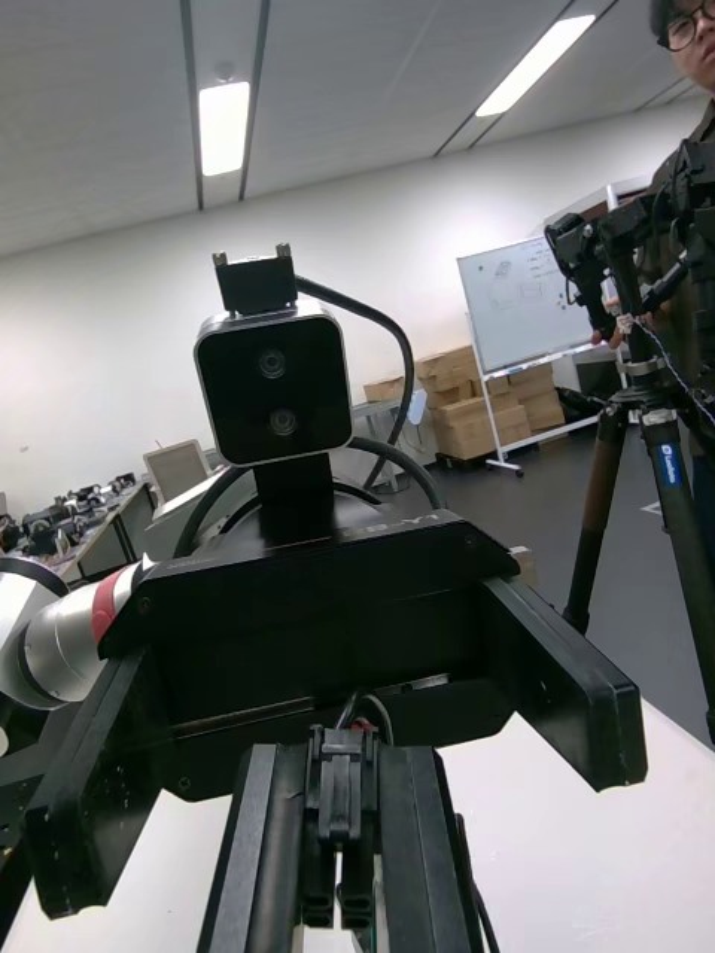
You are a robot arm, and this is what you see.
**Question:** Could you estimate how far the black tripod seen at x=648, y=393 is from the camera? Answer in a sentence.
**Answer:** The camera sees the black tripod seen at x=648, y=393 at a depth of 0.864 m.

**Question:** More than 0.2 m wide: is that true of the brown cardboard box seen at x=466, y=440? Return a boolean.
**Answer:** True

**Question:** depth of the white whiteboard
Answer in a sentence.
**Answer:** The camera sees the white whiteboard at a depth of 4.298 m.

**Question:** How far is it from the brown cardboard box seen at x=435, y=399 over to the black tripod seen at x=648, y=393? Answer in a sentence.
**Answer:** The 3D distance between the brown cardboard box seen at x=435, y=399 and the black tripod seen at x=648, y=393 comes to 4.294 m.

